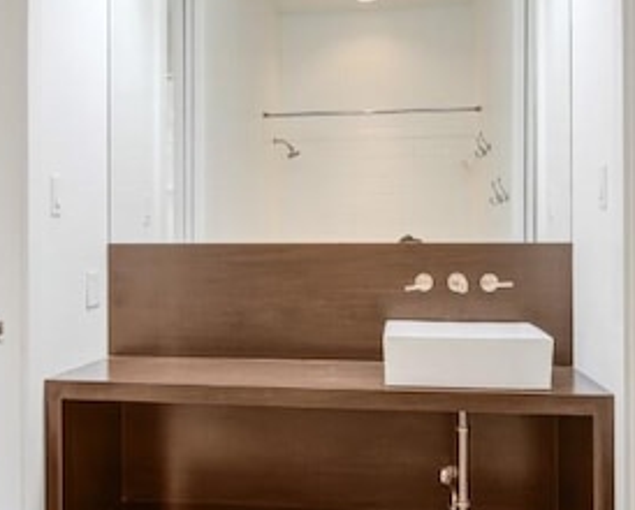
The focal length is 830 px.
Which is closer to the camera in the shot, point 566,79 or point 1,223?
point 1,223

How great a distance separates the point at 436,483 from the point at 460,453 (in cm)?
21

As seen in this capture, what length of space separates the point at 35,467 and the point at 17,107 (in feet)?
2.88

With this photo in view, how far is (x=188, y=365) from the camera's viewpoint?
2.36 metres

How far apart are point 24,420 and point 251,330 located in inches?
31.2

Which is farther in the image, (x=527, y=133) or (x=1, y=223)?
(x=527, y=133)

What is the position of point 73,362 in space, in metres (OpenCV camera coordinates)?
(-0.67, 0.30, 2.23)

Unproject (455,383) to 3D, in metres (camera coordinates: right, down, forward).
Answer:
(0.32, 0.30, 2.03)

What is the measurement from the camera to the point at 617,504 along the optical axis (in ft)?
6.36

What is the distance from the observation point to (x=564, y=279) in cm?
243

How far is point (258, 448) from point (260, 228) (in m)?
0.67

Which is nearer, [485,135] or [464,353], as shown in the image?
[464,353]

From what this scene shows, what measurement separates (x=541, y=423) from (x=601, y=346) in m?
0.46

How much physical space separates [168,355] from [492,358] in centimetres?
100

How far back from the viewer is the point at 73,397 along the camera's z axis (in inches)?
80.8

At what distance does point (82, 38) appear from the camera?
226cm

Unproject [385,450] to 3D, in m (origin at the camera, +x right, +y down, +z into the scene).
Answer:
(0.19, 0.57, 2.49)

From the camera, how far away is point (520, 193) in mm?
2478

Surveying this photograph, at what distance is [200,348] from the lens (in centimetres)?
252

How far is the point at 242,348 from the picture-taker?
99.3 inches

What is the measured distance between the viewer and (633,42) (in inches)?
71.4
